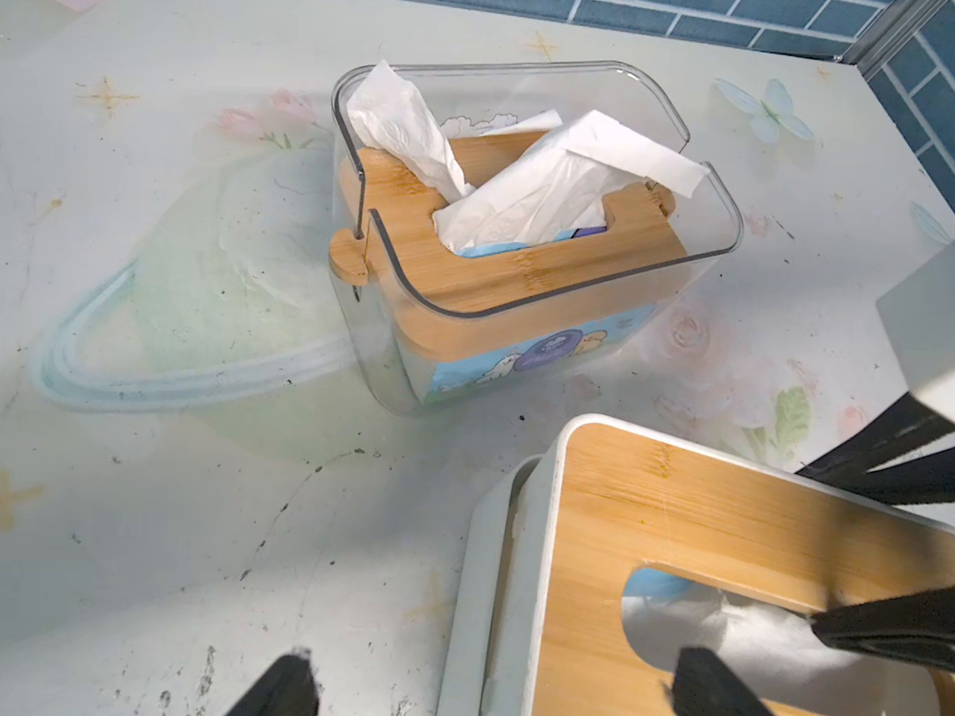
Operator: On which side, left or right, of the fingers is the tissue box at (427,338)? Answer in a sentence.
Robot: Compared with the jaws, the tissue box at (427,338) is off to the left.
Operator: How far does the hand need to go straight ahead to be even with the tissue paper at (539,200)? Answer in a sentence.
Robot: Along where the gripper points, the separation between its tips and the tissue paper at (539,200) is 17.6 cm.
Operator: Determine whether the gripper is lined up with the tissue paper at (539,200) to a tolerance of 2 cm.
Robot: no
Operator: Advance the TCP 6 cm along its approach direction: would it remain short of the tissue box at (427,338)?
Robot: yes
